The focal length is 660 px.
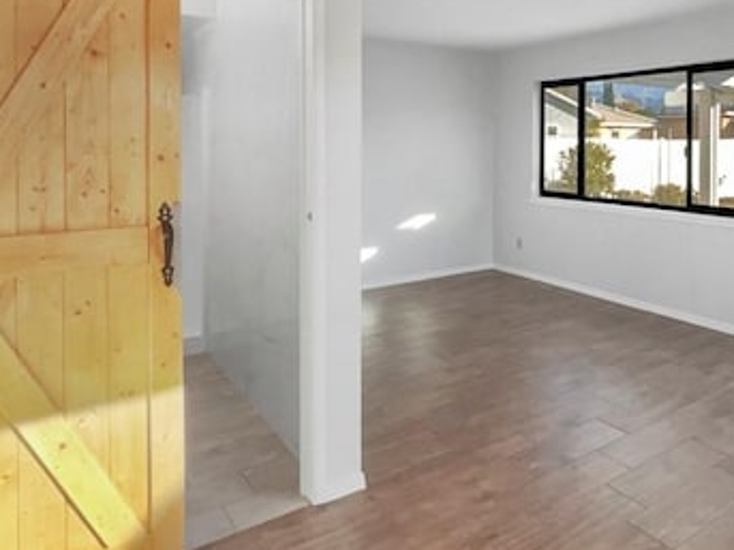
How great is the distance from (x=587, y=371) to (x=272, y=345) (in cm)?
209

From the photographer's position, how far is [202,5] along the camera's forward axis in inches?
172

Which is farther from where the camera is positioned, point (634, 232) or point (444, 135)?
point (444, 135)

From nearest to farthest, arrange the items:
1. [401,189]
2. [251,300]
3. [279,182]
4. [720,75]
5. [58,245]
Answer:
[58,245] < [279,182] < [251,300] < [720,75] < [401,189]

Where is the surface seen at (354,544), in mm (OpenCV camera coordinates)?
(-34, 1010, 2515)

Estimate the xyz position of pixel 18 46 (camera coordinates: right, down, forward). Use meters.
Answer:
(-1.01, -0.67, 2.16)

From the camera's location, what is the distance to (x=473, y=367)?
4.50m

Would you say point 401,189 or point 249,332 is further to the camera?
point 401,189

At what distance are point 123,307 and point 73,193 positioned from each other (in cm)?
39

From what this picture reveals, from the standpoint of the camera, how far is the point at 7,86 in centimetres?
215

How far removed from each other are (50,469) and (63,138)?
1040 mm

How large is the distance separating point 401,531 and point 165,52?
1921 millimetres

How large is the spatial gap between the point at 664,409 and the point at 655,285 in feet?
8.09

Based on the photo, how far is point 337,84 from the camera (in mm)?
2696

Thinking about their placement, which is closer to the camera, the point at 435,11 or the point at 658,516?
the point at 658,516

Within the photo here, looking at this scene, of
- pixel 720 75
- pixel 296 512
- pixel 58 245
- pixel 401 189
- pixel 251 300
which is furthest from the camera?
pixel 401 189

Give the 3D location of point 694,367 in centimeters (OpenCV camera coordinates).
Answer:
(225, 63, 425)

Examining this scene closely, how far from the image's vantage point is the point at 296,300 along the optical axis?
3194 mm

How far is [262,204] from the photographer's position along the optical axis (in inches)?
144

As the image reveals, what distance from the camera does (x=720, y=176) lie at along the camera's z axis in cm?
527

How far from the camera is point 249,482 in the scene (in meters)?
3.07

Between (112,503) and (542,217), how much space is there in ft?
18.6

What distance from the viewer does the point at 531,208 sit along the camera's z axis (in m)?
7.28
